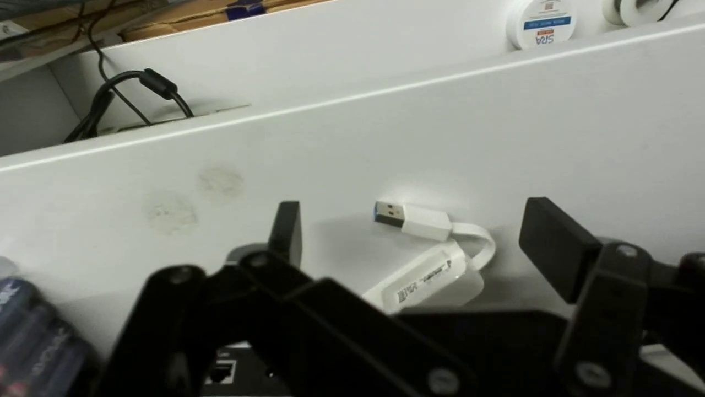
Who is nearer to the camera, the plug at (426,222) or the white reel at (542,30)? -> the plug
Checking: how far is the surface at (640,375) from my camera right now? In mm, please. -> 77 millimeters
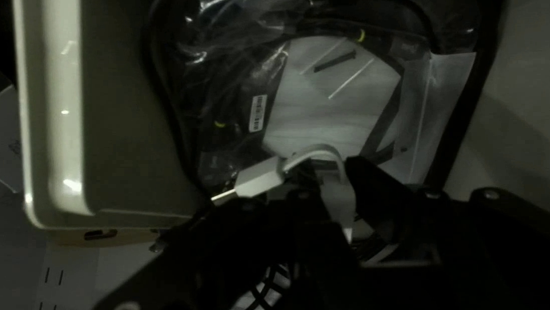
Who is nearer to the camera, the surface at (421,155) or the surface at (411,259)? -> the surface at (411,259)
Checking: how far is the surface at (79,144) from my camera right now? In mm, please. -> 162 millimeters
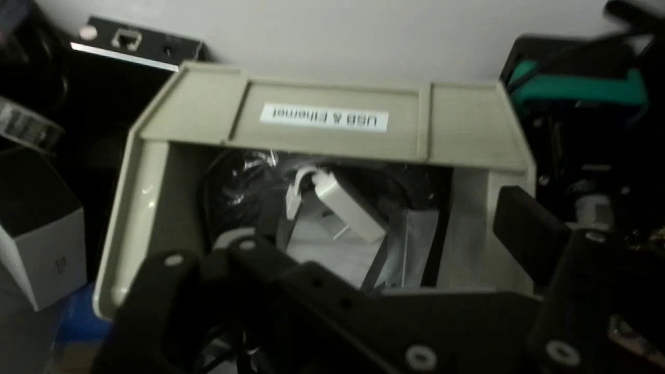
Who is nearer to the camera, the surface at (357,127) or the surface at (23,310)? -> the surface at (357,127)
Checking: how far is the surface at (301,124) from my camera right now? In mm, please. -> 196 millimeters
